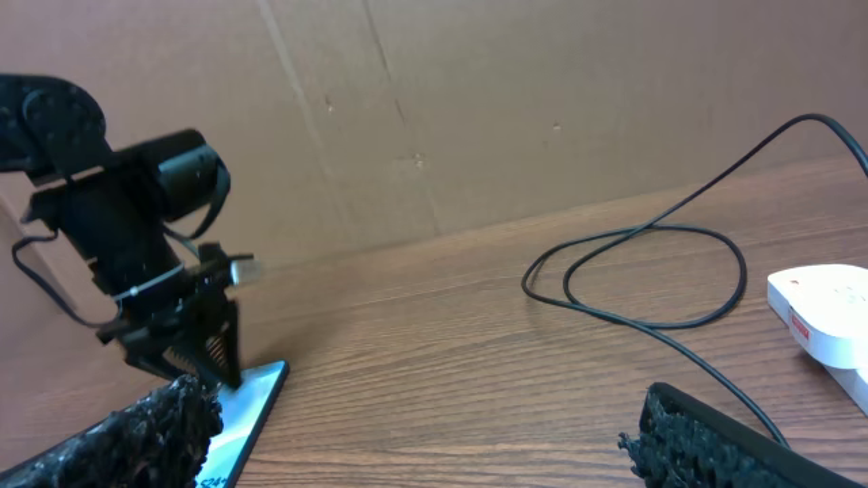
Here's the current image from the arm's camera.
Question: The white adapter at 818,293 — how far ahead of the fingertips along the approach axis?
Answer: ~17.6 cm

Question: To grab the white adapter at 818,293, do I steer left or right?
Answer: right

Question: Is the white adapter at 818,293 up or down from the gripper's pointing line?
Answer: down

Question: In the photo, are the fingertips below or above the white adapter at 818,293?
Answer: below

